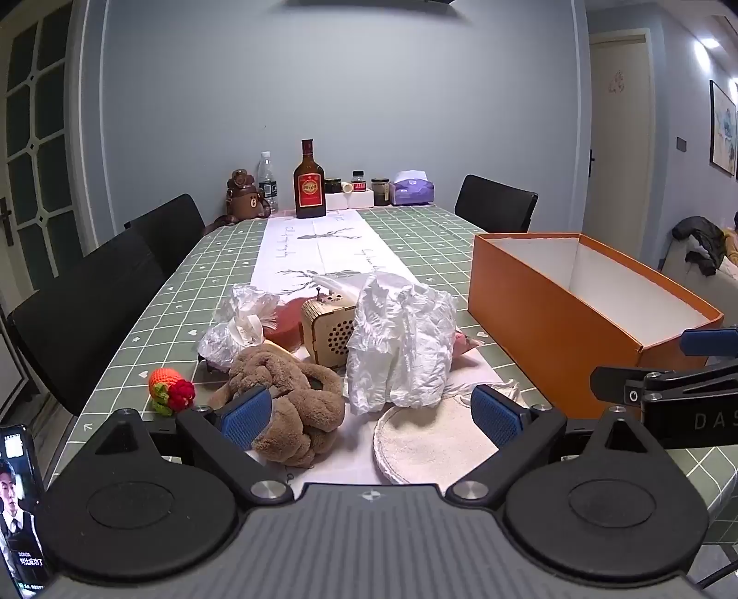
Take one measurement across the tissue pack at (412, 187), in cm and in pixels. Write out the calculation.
True size ≈ 15.7 cm
Edge pixels: (389, 188), (433, 187)
Apparent size = √((433 - 389)² + (188 - 187)²) = 44 px
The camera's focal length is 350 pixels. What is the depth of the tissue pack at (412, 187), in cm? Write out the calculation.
Depth = focal length · true size / apparent size = 350 · 15.7 / 44 = 124.9 cm
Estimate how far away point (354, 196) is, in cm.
113.4
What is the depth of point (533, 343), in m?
0.34
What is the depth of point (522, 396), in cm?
32.7
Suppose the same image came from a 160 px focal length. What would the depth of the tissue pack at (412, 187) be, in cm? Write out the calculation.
Depth = focal length · true size / apparent size = 160 · 15.7 / 44 = 57.1 cm
